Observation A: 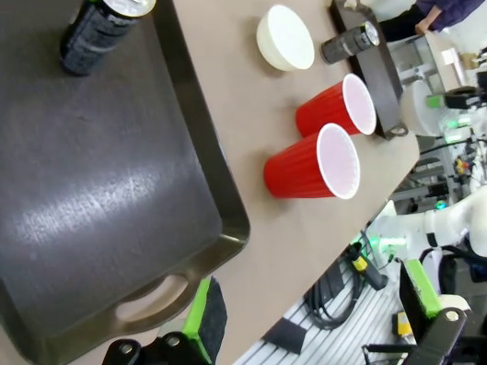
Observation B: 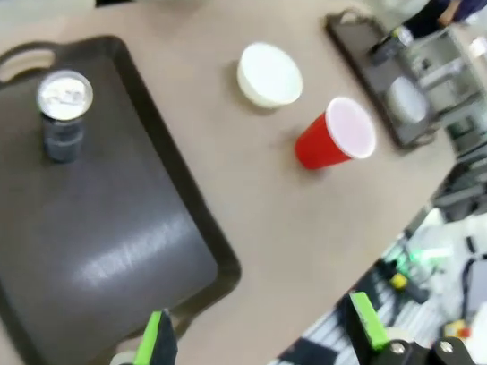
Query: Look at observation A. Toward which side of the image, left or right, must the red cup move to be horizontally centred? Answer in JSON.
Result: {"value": "left"}
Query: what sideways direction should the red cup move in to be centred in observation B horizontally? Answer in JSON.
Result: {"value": "left"}
